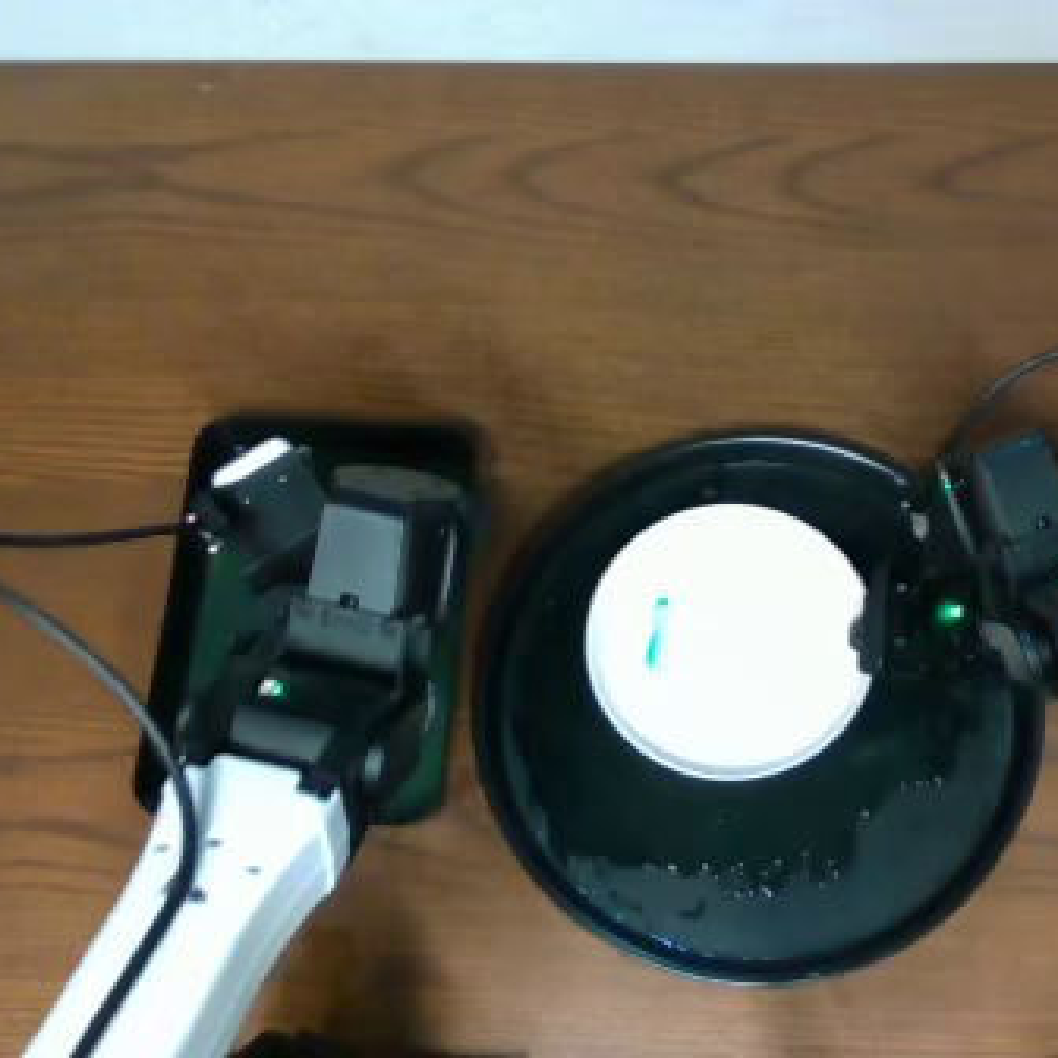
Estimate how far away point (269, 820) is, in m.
0.530
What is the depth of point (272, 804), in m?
0.534
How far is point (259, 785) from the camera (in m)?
0.540
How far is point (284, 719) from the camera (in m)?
0.563
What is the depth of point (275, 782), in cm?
54.2
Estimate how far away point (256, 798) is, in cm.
53.6
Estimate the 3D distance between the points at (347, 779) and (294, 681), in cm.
5.0
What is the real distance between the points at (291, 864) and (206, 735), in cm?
6.5
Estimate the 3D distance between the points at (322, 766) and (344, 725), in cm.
2.1
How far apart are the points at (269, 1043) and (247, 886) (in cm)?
24.0
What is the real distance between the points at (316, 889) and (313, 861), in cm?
1.9
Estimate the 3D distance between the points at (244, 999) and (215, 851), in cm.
5.5
